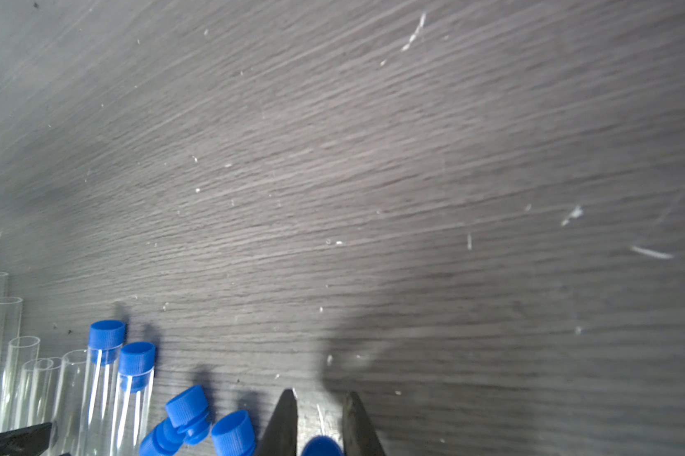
### The blue stopper @ 233,431 left of the gripper? (yes/no)
yes

### I want to know how far the blue stopper @ 233,431 is from the camera. In inches, please. Round it.
The image puts the blue stopper @ 233,431 at a depth of 4in.

